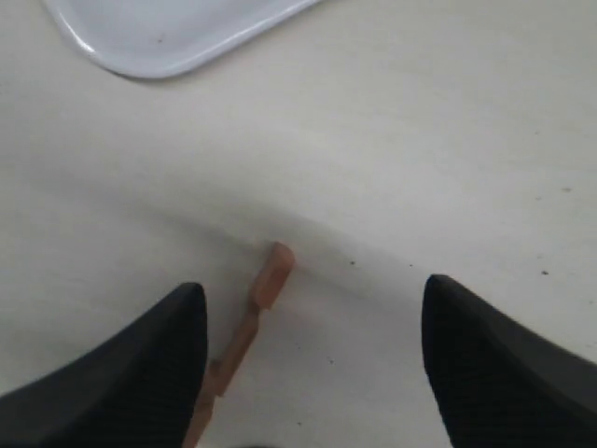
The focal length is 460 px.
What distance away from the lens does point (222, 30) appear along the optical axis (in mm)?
171

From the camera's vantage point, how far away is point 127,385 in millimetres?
71

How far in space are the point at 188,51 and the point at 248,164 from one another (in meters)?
0.046

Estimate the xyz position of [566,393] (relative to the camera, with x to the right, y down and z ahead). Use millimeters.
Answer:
(37, 26, 64)

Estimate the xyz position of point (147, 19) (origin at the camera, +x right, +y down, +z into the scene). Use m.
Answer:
(-0.055, -0.068, 0.170)

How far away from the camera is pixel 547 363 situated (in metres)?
0.074

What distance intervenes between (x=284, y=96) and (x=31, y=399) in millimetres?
136

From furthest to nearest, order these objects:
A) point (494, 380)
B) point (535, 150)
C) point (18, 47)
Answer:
1. point (535, 150)
2. point (18, 47)
3. point (494, 380)

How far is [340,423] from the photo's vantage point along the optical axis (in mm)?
186

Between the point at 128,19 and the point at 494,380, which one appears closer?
the point at 494,380

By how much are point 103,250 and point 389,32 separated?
13.8cm

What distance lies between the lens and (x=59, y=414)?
0.060 m

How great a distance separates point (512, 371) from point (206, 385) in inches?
5.19

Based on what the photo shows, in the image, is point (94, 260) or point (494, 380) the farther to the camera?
point (94, 260)

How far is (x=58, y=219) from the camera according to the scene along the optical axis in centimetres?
17.0

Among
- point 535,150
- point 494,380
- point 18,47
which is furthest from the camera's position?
point 535,150

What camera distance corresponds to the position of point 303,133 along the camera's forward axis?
17.9 cm

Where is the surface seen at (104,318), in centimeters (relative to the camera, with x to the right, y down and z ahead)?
(-7.2, 4.2, 17.3)

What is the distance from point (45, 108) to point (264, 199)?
0.085 m

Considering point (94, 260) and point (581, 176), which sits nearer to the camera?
point (94, 260)

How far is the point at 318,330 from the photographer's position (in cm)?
18.3

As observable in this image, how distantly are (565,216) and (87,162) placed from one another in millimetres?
192

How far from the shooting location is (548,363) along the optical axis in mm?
74
